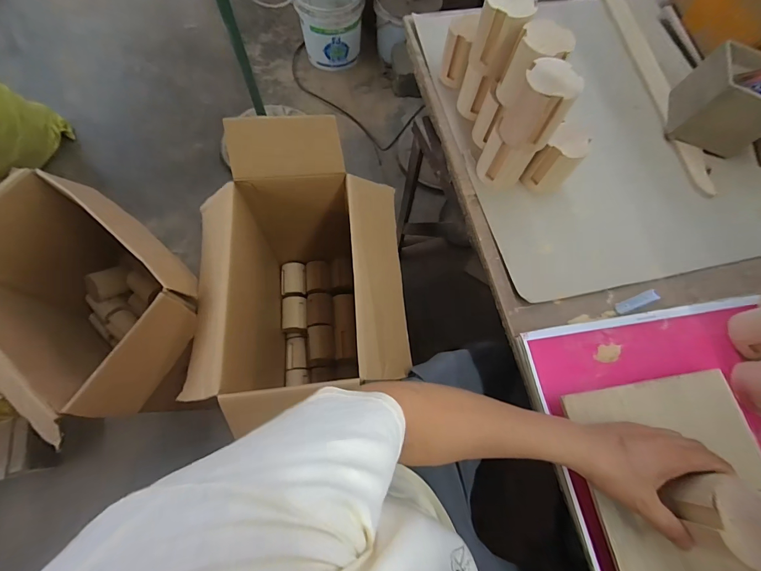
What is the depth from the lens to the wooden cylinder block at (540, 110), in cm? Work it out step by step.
Edge pixels: (566, 61), (512, 147)
Actual size across the line of sight ≈ 14.9 cm
Size in the image = √((566 − 512)² + (147 − 61)²) = 102 px
Focal length ≈ 360 px
Distance from the camera = focal length × actual size / size in the image = 360 × 14.9 / 102 = 52.6 cm
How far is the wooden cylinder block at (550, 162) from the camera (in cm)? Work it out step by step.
Edge pixels: (582, 131), (532, 191)
Actual size across the line of sight ≈ 13.4 cm
Size in the image = √((582 − 532)² + (191 − 131)²) = 78 px
Distance from the camera = focal length × actual size / size in the image = 360 × 13.4 / 78 = 61.8 cm
